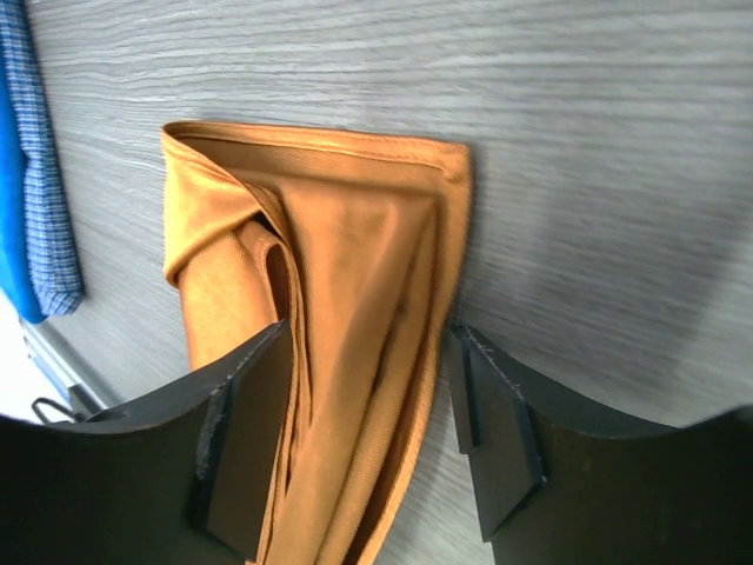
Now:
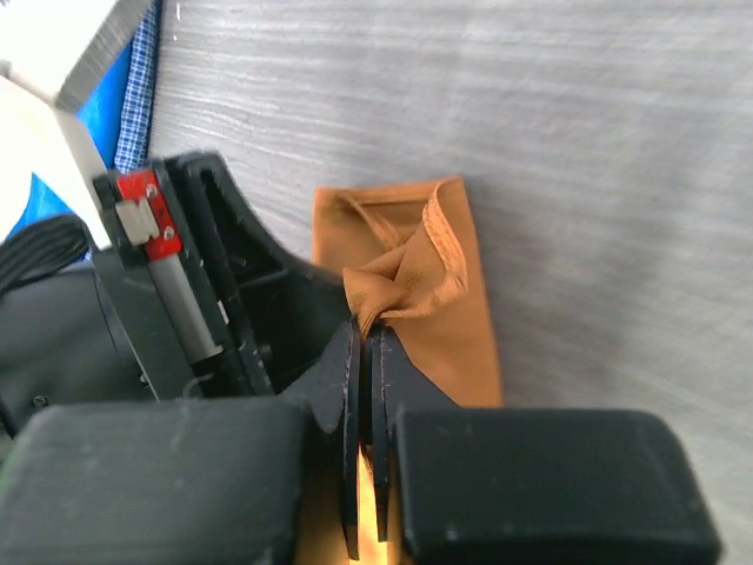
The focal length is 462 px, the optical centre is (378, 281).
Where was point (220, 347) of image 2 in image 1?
moved
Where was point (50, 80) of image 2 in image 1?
out of view
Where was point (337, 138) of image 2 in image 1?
[180, 67]
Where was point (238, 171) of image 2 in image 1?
[119, 129]
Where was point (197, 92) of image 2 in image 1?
[68, 55]
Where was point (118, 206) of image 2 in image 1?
out of view
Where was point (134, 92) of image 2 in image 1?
[16, 70]
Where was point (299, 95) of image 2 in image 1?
[141, 31]
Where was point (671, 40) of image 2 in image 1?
out of view
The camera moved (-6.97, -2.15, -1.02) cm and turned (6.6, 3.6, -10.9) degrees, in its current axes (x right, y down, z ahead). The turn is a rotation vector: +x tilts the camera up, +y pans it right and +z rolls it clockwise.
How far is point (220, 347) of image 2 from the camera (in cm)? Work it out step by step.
In image 1: it moved, so can't triangulate
Depth ≈ 12.0 cm
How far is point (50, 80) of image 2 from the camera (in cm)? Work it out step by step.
In image 1: out of view, so can't triangulate
Depth ≈ 10.6 cm
